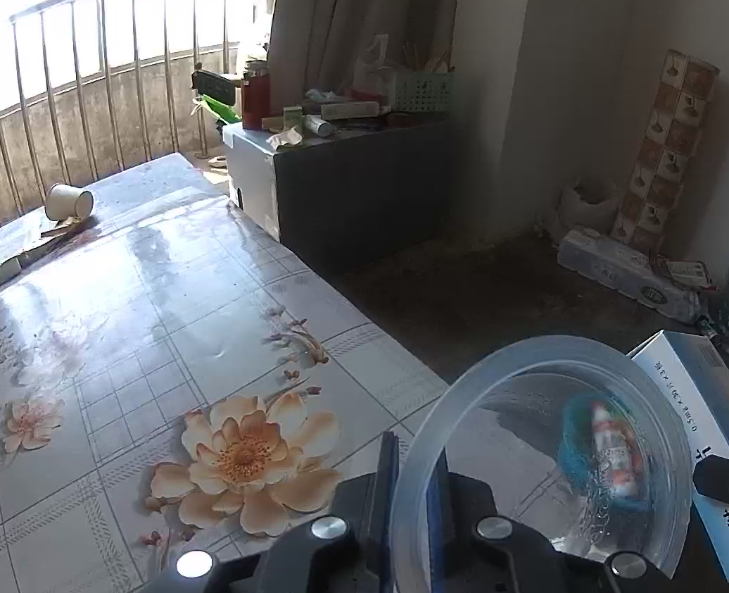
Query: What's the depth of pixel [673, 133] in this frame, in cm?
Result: I'd say 99.3 centimeters.
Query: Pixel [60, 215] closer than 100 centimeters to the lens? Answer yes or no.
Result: Yes.
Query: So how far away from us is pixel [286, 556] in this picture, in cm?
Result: 6.7 centimeters, roughly.
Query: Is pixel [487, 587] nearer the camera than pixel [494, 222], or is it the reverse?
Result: Pixel [487, 587] is closer to the camera.
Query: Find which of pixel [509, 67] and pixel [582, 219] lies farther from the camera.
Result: That's pixel [582, 219].
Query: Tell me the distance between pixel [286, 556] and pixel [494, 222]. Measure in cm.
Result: Looks like 137.6 centimeters.
